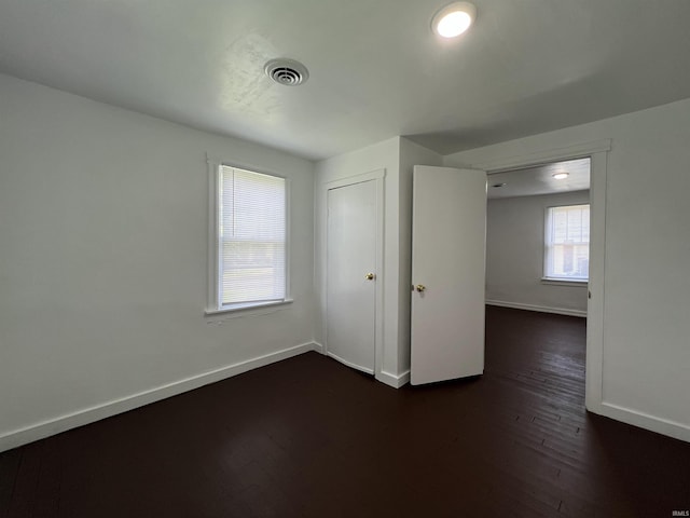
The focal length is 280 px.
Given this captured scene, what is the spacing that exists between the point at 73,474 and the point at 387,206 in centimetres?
291

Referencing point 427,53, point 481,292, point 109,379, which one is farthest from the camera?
point 481,292

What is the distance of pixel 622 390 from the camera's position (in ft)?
7.08

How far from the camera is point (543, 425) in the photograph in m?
2.08

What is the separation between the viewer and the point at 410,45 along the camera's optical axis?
1453 millimetres

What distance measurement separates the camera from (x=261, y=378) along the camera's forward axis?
110 inches

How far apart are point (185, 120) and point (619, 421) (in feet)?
14.0

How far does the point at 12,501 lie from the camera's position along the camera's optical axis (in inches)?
56.3

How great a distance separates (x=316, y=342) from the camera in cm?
354

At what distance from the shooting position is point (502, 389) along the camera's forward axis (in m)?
2.62

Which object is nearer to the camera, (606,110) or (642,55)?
(642,55)

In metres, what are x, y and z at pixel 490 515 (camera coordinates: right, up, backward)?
(0.72, -1.27, -1.37)

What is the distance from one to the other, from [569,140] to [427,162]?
3.97ft

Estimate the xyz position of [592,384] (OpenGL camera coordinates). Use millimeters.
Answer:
(2041, -1036, -2270)

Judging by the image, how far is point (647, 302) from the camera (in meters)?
2.08

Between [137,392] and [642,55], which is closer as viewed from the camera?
[642,55]

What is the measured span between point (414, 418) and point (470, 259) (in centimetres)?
156

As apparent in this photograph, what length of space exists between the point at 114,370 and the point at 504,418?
3090mm

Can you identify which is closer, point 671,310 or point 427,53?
point 427,53

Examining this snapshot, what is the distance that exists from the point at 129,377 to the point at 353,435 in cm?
185

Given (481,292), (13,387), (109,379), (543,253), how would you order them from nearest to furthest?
(13,387) < (109,379) < (481,292) < (543,253)

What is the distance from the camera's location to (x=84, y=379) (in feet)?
6.71

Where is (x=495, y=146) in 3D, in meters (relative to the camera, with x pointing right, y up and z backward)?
(1.54, 1.15, -2.82)
